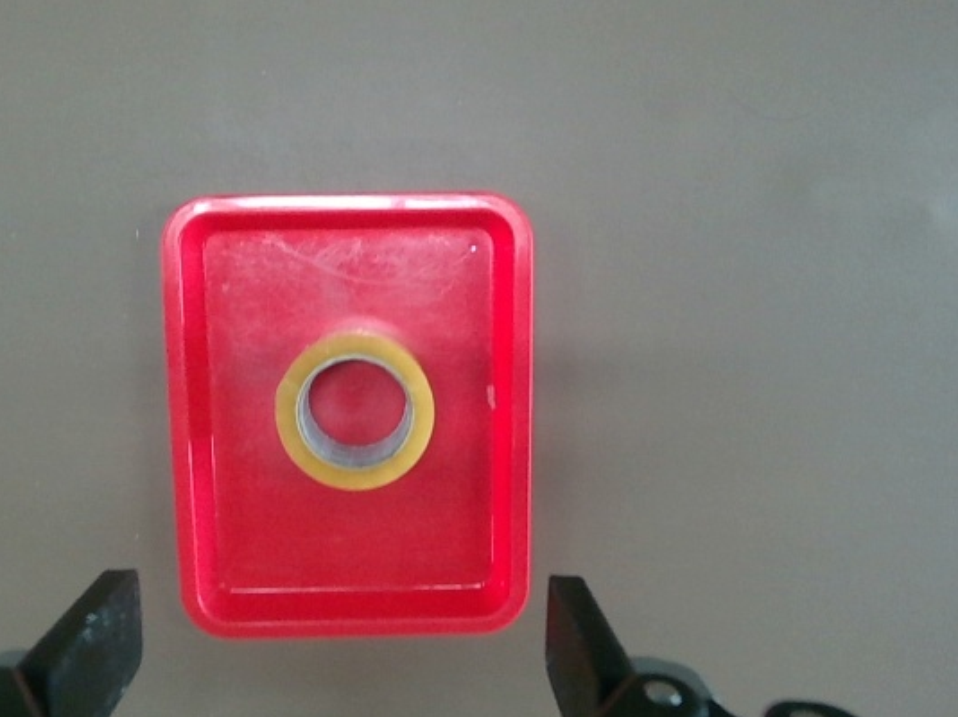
The straight-line distance between the gripper tips and the tape at x=345, y=466 is 0.336 m.
